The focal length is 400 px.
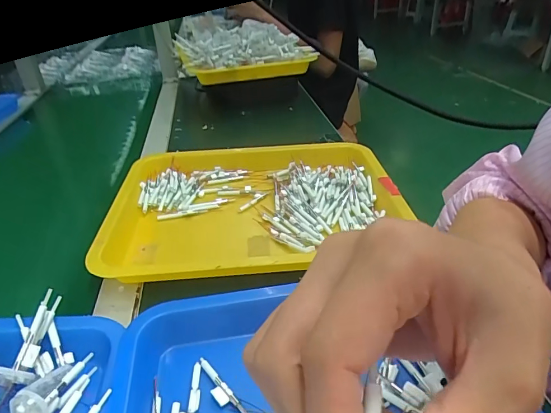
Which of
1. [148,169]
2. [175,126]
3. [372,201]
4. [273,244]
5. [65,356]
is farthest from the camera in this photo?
[175,126]

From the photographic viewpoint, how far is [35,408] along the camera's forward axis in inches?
8.97

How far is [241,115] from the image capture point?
0.816 metres

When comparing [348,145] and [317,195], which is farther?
[348,145]

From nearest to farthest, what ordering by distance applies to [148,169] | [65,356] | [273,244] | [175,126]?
[65,356] < [273,244] < [148,169] < [175,126]

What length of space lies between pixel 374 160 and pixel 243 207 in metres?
0.196

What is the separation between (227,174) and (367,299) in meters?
0.467

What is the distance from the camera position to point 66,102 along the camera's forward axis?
1.148 meters

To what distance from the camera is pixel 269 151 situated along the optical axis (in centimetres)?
57.6

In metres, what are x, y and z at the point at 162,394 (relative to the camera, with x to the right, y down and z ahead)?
(-0.082, 0.136, 0.288)

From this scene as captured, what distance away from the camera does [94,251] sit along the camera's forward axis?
0.389 metres

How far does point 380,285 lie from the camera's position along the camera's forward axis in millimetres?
110

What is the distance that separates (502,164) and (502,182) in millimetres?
19

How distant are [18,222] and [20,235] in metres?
0.037

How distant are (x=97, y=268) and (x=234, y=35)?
63.9cm

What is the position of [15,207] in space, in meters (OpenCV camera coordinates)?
(-0.710, 0.002, 1.092)

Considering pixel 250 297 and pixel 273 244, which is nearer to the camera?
pixel 250 297

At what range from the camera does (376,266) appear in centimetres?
11.3

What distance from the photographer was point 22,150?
1053 millimetres

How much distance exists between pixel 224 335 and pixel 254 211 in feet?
0.613

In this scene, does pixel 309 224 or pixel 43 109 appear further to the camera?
pixel 43 109

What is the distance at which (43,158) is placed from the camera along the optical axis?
1080 mm

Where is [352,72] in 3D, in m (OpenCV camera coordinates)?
(0.249, -0.434, 1.294)
